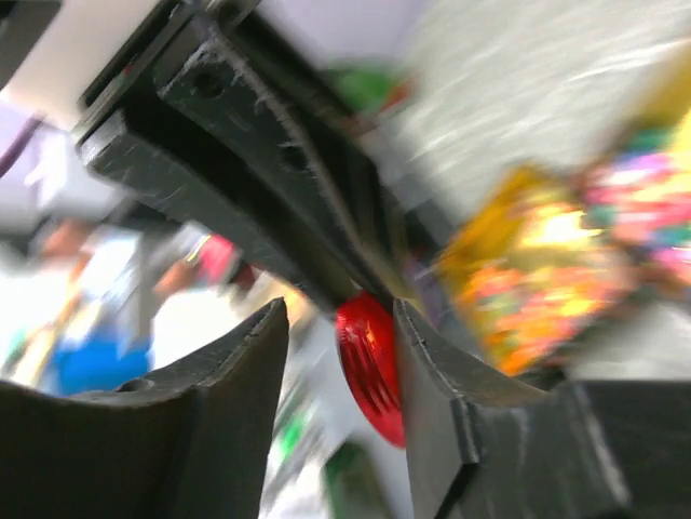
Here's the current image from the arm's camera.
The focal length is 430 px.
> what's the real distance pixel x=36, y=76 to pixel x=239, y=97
approx 0.057 m
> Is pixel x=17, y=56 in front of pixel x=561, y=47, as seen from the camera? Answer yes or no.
Yes.
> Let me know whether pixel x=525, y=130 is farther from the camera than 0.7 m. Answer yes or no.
No.
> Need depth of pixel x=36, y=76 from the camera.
0.119 m from the camera.
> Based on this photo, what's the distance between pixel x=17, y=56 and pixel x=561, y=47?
It's about 0.501 m.
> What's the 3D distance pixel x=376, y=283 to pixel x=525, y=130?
Straight line: 0.424 m.
